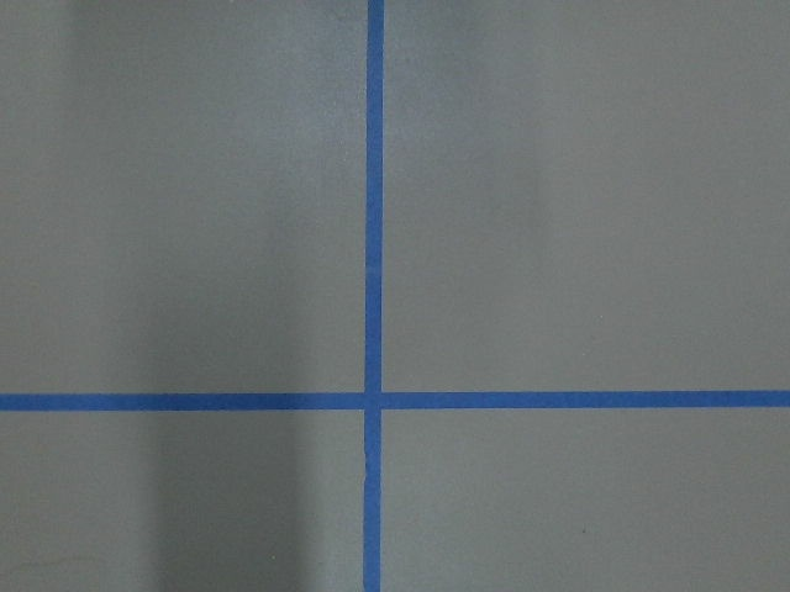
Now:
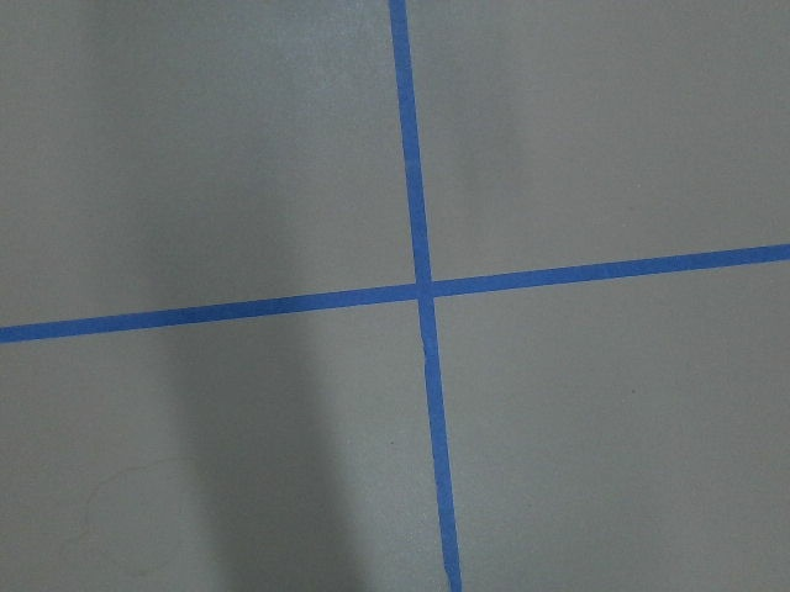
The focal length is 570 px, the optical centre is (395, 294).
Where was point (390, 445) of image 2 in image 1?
[318, 566]
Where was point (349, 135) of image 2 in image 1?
[313, 234]
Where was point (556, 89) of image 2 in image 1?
[524, 211]
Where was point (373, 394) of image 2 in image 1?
[306, 507]
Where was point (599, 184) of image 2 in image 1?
[561, 310]
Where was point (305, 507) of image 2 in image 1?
out of view
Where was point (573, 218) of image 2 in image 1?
[532, 342]
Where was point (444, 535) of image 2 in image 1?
out of view
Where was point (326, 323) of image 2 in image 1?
[265, 425]
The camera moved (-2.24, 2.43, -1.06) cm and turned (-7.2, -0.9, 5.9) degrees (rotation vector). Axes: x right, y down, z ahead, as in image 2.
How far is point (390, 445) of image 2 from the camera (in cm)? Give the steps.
In image 1: (318, 566)
Lens distortion: small
With the camera's turn undone = (318, 566) rotated by (7.2, 0.9, -5.9) degrees = (354, 488)
Disparity in y = 488 - 445 = 43 px
Pixels from centre = 488 - 294 = 194 px
Depth = (focal length * move down - pixels from centre * move ahead) / disparity = (570 * 2.43 - 194 * (-1.06)) / 43 = (1385.1 - (-205.64)) / 43 = 1590.74 / 43 = 37.0 cm
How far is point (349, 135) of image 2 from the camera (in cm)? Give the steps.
In image 1: (313, 234)
Lens distortion: small
With the camera's turn undone = (313, 234) rotated by (7.2, 0.9, -5.9) degrees = (311, 169)
Disparity in x = 311 - 349 = -38 px
Pixels from centre = 311 - 395 = -84 px
Depth = (focal length * move right - pixels from centre * move ahead) / disparity = (570 * (-2.24) - (-84) * (-1.06)) / (-38) = (-1276.8 - 89.04) / (-38) = -1365.84 / (-38) = 35.9 cm
